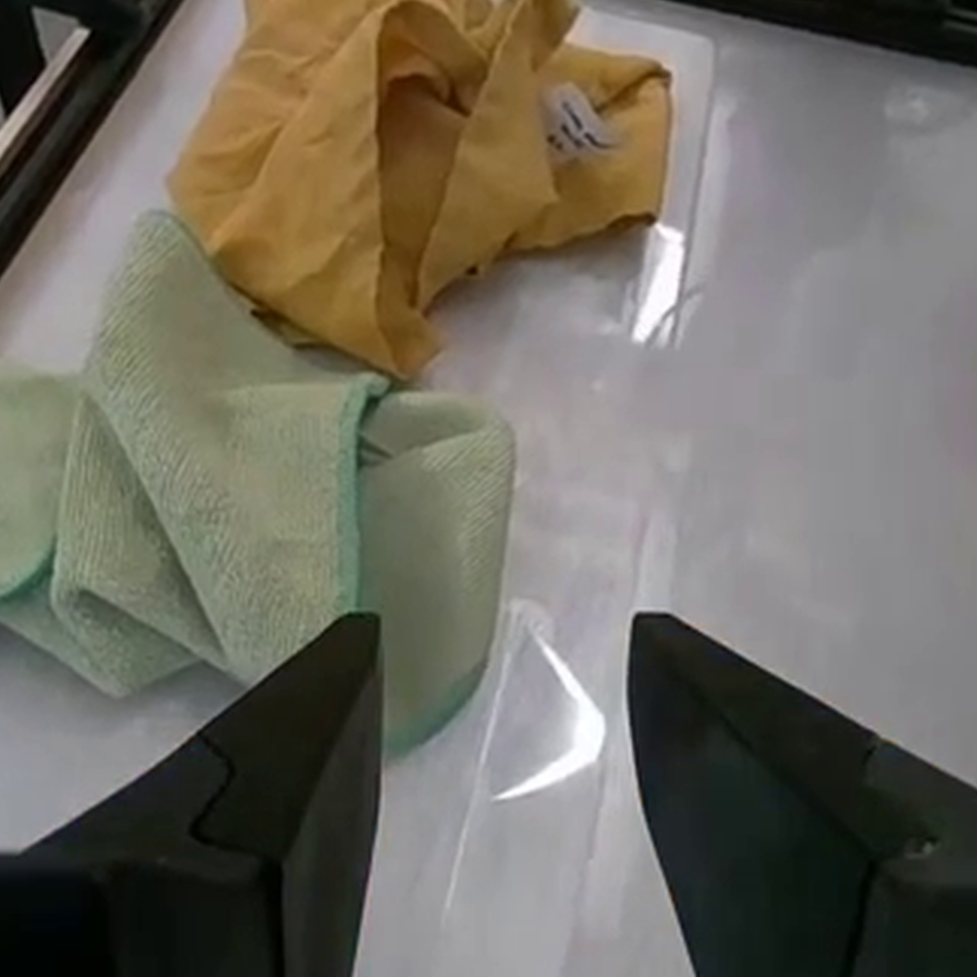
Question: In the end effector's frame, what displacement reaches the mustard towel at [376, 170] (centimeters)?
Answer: 3.1 centimeters left; 4.4 centimeters up; 29.2 centimeters forward

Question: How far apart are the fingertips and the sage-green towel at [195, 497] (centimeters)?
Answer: 21.0 centimeters

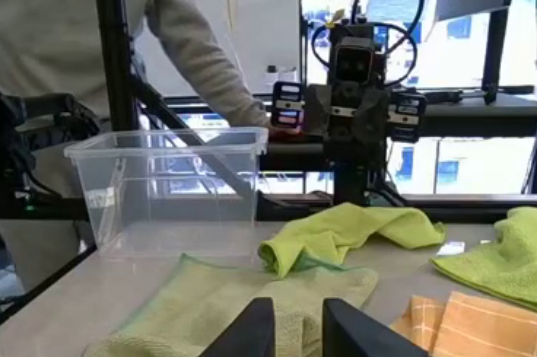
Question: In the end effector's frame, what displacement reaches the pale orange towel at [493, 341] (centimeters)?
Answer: 18.7 centimeters right; 16.6 centimeters down; 24.5 centimeters forward

